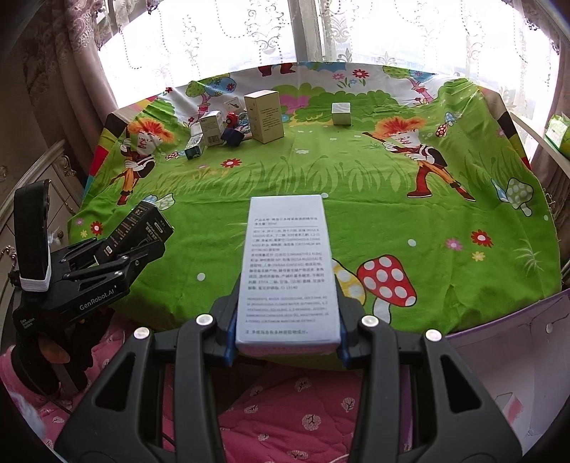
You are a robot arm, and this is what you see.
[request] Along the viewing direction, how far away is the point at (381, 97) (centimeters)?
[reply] I'd say 44.2 centimeters.
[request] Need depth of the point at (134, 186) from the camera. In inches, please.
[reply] Close to 15.1 inches.
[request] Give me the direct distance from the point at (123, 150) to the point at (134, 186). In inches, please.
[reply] ~4.1 inches
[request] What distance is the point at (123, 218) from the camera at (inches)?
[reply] Close to 11.8 inches.
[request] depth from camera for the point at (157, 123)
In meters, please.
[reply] 0.456 meters or so.
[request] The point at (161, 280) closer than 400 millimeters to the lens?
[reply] Yes
